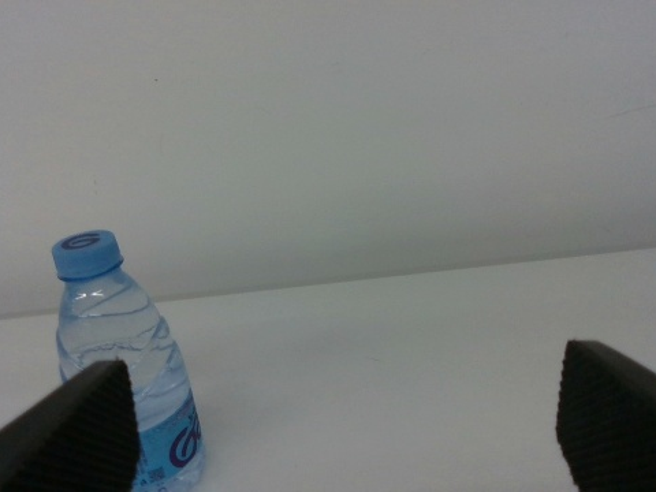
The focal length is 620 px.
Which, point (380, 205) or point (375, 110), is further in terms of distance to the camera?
point (380, 205)

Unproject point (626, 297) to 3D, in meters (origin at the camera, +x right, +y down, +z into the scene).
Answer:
(0.257, 0.044, 0.539)

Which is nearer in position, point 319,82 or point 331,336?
point 331,336

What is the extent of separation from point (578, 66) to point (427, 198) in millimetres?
191

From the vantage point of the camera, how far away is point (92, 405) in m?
0.104

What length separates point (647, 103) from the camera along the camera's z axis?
626 mm

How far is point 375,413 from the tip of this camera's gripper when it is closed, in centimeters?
31.5

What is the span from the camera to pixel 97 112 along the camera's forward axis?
59.1 cm

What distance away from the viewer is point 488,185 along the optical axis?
649 millimetres

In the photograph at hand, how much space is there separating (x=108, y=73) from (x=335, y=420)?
0.385 m

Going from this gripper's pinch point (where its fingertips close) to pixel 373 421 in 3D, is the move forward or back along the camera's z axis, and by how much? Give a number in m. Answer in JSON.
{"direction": "forward", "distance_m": 0.295}

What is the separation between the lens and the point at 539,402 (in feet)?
1.378

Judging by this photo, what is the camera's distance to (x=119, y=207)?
2.065 feet

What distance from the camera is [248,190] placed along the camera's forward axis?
0.633 m

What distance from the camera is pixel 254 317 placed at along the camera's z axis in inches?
22.05

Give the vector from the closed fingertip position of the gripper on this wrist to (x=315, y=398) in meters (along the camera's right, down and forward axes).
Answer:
(-0.014, 0.077, 0.324)

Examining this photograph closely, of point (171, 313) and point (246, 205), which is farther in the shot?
point (246, 205)

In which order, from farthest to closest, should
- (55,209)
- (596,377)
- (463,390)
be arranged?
(55,209), (463,390), (596,377)

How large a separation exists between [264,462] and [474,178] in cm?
38.2

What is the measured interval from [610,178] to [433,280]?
0.742 feet

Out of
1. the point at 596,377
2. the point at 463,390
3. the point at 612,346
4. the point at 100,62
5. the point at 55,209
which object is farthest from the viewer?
the point at 55,209

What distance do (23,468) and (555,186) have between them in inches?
25.25

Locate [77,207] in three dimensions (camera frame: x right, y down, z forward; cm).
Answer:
(-25.5, -4.0, 62.6)

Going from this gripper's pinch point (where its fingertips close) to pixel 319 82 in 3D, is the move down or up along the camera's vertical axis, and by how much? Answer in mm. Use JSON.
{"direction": "up", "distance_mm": 190}

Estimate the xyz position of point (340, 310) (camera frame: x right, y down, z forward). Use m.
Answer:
(0.012, 0.059, 0.560)

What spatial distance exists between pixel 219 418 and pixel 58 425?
35.0 centimetres

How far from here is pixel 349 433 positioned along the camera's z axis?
40.6cm
